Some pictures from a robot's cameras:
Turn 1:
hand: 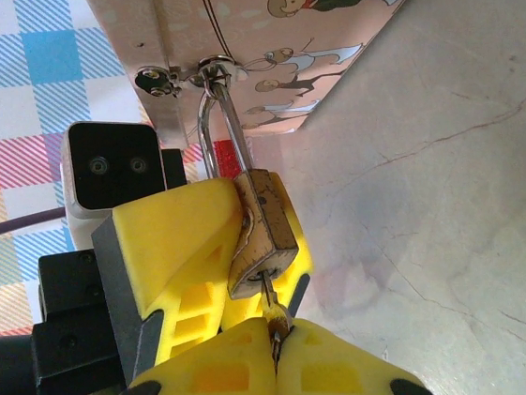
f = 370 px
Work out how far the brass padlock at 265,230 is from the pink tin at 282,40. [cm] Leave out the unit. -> 6.1
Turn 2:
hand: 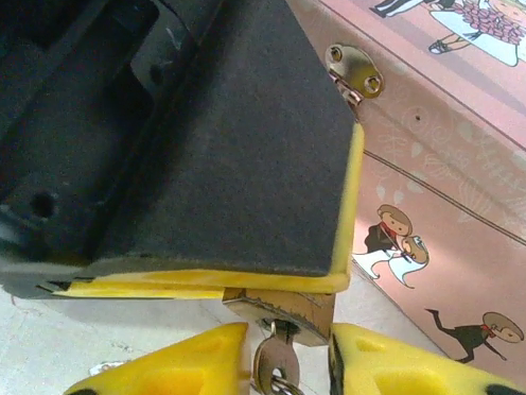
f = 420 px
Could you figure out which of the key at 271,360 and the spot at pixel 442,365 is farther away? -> key at 271,360
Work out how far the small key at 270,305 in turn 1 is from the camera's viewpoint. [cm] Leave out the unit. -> 9.1
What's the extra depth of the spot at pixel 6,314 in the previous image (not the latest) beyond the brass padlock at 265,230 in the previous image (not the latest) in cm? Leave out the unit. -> 59.2
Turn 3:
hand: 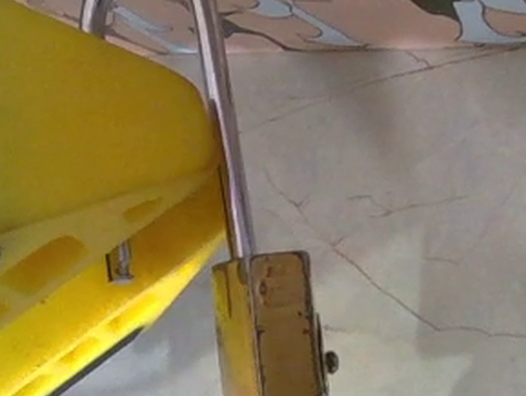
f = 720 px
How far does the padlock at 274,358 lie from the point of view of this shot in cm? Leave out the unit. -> 8.3
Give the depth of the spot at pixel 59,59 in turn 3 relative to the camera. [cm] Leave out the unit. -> 8.8
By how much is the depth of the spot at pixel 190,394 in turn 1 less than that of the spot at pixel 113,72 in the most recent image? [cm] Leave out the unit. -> 3.3
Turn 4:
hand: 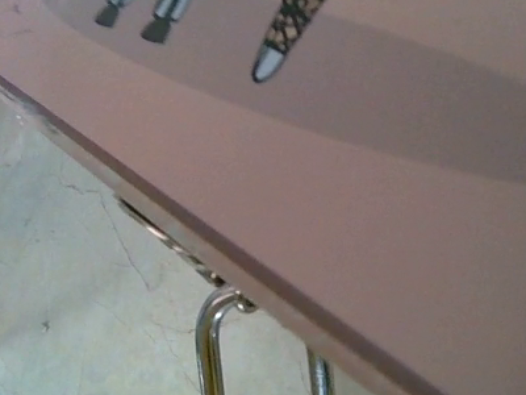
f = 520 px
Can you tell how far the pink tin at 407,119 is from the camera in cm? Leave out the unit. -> 4.5
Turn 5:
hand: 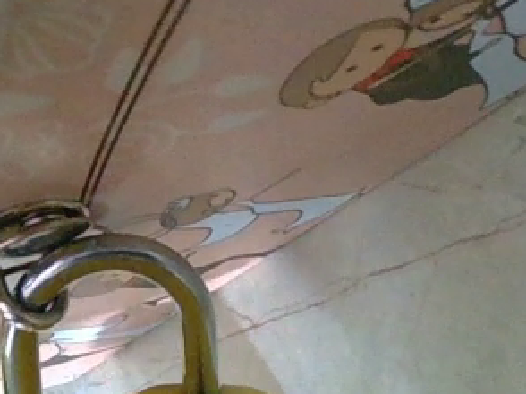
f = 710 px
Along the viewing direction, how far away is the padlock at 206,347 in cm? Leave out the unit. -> 8.6
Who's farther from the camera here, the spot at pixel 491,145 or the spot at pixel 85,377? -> spot at pixel 85,377
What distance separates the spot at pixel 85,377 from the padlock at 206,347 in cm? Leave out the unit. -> 10.0
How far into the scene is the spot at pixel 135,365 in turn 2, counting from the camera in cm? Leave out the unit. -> 7.3
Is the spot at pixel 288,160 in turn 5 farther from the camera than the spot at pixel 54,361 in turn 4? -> no
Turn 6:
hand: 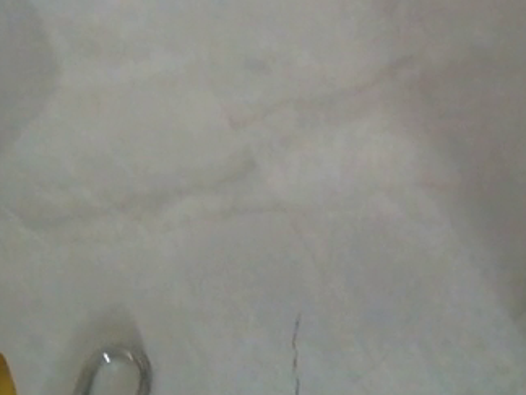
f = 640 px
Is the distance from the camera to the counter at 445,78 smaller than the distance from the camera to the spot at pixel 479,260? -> no
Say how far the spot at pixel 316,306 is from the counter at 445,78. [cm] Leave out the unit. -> 12.7
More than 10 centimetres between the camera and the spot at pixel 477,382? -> yes
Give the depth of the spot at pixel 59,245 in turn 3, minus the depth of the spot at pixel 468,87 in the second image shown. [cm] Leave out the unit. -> -3.1
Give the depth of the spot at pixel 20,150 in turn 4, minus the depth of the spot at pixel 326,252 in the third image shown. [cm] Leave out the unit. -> 13.8
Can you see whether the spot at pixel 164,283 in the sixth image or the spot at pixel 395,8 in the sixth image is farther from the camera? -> spot at pixel 395,8 in the sixth image
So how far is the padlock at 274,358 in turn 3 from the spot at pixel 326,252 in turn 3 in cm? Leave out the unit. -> 6.5
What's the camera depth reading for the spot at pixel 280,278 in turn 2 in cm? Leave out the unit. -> 7.2
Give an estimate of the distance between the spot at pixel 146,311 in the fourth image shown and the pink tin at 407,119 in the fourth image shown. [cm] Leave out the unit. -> 15.6
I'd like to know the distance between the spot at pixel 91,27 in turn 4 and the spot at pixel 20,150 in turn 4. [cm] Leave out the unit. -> 22.3
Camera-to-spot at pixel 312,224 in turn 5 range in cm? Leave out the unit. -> 11.8
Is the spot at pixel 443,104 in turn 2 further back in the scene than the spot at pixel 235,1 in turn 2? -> yes
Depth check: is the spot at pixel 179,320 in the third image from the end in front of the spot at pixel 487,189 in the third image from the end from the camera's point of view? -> no
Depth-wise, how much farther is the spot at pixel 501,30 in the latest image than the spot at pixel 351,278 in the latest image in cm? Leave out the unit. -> 6.2
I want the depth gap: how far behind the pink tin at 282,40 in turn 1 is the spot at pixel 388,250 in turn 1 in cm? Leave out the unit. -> 3.5
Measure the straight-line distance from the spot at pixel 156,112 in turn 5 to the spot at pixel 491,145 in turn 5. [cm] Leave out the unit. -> 5.0
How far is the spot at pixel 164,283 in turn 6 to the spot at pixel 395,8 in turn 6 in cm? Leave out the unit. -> 17.7
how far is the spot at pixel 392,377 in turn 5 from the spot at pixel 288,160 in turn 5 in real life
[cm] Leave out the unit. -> 4.2
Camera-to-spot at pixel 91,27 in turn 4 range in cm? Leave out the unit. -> 8.6
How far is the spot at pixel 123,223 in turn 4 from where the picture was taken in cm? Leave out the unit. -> 20.8
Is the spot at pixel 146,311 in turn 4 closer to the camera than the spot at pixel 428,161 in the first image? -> no
